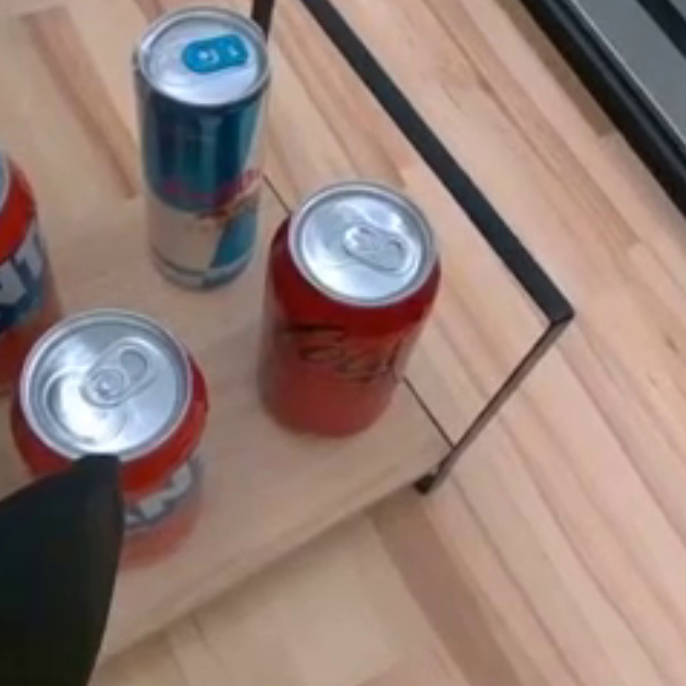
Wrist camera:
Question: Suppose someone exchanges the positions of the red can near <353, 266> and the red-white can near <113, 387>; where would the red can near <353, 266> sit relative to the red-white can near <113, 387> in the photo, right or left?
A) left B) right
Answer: A

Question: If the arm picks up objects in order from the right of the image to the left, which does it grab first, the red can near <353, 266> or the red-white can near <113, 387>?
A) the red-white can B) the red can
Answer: B

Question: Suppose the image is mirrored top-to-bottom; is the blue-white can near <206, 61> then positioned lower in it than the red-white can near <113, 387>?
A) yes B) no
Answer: A

